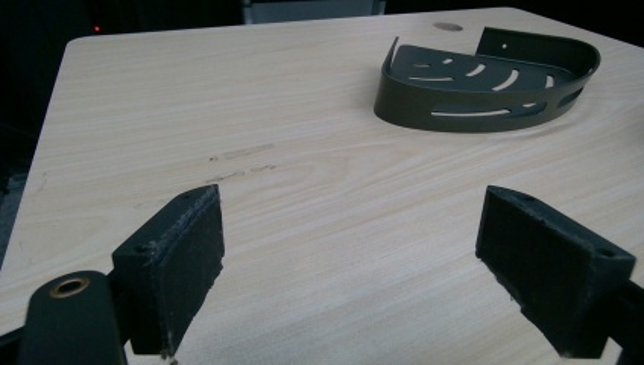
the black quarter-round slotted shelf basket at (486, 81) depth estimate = 39 centimetres
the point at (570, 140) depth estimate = 30 centimetres
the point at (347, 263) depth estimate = 19 centimetres
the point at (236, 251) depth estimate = 19 centimetres
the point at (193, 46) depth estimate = 42 centimetres
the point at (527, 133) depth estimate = 31 centimetres
